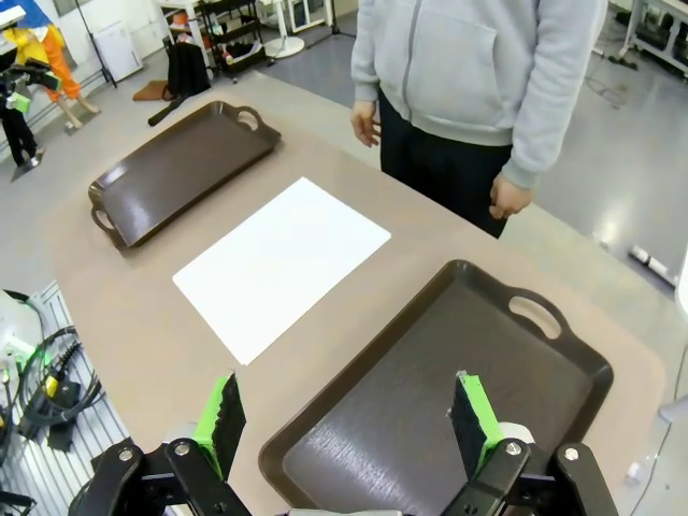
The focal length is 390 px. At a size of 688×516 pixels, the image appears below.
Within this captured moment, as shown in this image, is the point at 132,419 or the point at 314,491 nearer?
the point at 314,491

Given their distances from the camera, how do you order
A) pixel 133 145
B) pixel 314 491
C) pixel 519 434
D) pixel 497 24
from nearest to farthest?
pixel 519 434, pixel 314 491, pixel 497 24, pixel 133 145

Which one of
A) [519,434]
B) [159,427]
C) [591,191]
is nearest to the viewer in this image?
[519,434]

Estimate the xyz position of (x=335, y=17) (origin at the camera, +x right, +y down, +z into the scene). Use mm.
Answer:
(-105, -2481, 3256)

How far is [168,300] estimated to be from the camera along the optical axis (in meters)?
0.574

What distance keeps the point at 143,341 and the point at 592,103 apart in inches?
122.47

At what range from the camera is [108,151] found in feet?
7.887

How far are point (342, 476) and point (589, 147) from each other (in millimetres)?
2448

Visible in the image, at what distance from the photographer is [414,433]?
428mm

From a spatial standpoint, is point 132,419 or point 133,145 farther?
point 133,145

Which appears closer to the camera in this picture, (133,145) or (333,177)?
(333,177)

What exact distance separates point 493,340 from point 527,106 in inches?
16.02

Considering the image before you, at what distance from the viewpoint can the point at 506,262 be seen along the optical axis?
557 millimetres

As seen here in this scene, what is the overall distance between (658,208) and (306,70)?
2608mm

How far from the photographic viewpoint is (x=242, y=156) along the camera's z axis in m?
0.748

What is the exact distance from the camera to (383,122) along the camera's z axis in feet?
2.873

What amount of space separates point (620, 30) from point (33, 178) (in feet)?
21.360

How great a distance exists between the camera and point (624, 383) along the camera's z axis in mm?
430

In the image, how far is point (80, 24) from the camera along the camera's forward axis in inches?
100.80

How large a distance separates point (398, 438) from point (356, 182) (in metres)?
0.439

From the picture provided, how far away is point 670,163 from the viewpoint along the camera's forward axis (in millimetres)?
1928

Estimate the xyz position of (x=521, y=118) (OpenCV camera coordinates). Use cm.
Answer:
(31.2, -27.0, 60.7)

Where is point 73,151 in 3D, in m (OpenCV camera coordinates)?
(-2.240, -0.979, 2.522)
